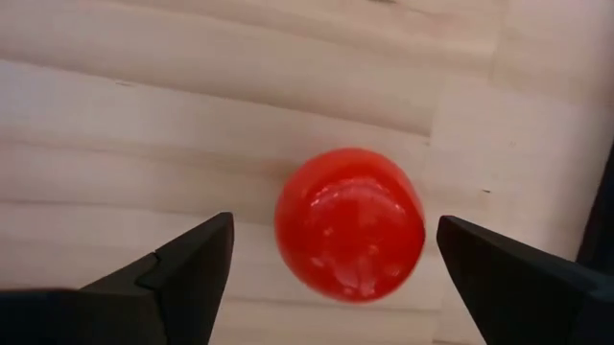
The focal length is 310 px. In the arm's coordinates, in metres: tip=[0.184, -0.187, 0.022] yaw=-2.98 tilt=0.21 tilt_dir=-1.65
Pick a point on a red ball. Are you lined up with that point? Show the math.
Red ball: at (348, 210)
Spot straight below the gripper: (337, 228)
Offset right in the picture ≈ 0.002 m
Offset up in the picture ≈ 0.009 m
Picture right, in the arm's axes = (cos(yaw), sin(yaw)) = (cos(-2.98), sin(-2.98)) = (-0.987, -0.161)
Picture up, in the arm's axes = (-sin(yaw), cos(yaw)) = (0.161, -0.987)
Move = offset right * picture right + offset up * picture up = 0.002 * (-0.987, -0.161) + 0.009 * (0.161, -0.987) = (-0.001, -0.009) m
Goal = tip + move = (0.184, -0.187) + (-0.001, -0.009) = (0.183, -0.196) m
Length of the move = sqrt((-0.001)^2 + (-0.009)^2) = 0.009 m
Lined up (within 0.02 m)? 0.009 < 0.02, so yes
